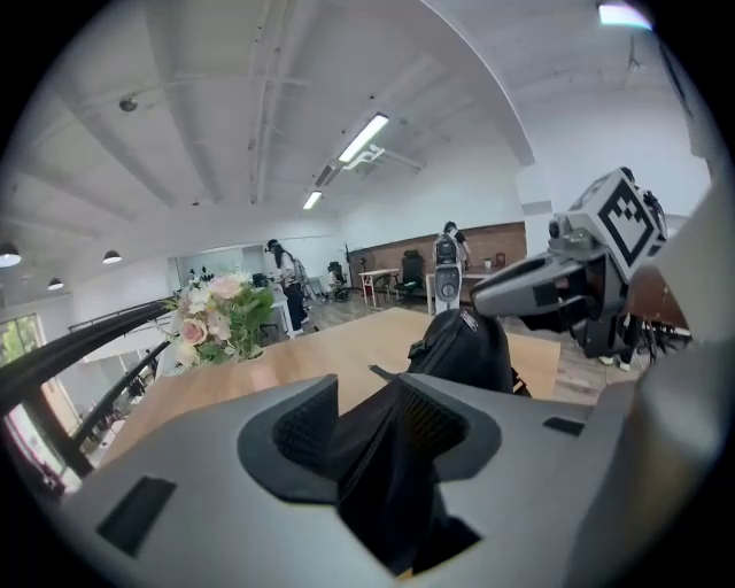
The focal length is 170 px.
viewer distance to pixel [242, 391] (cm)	37
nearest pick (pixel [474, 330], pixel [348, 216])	pixel [474, 330]
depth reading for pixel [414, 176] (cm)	309
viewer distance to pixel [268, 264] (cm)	506
